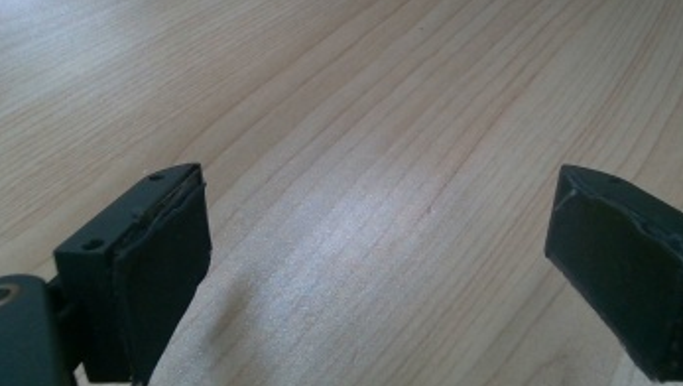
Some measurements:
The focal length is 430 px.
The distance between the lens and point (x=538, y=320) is 12.1 cm.
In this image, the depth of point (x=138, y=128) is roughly 14.9 cm.
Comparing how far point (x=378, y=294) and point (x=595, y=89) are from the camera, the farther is point (x=595, y=89).
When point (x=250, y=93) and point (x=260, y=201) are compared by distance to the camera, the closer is point (x=260, y=201).
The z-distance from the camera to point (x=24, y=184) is 13.7 cm.
